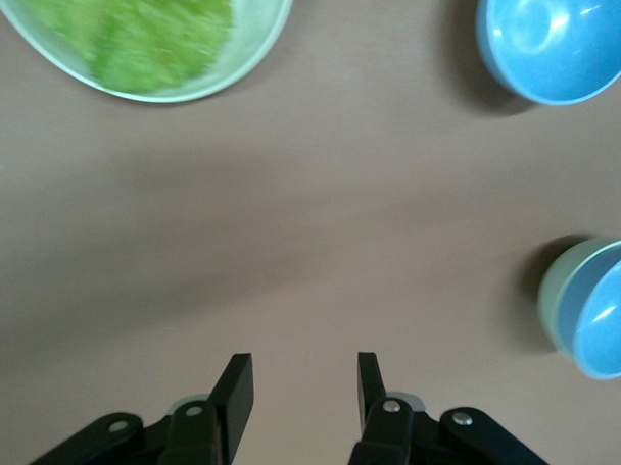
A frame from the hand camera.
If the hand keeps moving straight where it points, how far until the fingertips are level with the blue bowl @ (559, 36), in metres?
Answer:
Close to 0.193 m.
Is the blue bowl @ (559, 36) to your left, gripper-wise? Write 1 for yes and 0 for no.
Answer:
0
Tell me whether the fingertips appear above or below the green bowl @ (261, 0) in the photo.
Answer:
The fingertips appear below the green bowl @ (261, 0) in the photo.
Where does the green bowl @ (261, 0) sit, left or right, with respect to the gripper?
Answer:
Left, that's it.
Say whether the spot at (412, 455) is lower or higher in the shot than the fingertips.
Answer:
In the shot, the spot at (412, 455) appears lower than the fingertips.
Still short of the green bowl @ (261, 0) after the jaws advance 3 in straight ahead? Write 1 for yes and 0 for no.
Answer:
1
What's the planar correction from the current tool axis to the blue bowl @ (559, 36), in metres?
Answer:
It's 0.207 m right and 0.209 m up in the gripper's frame.
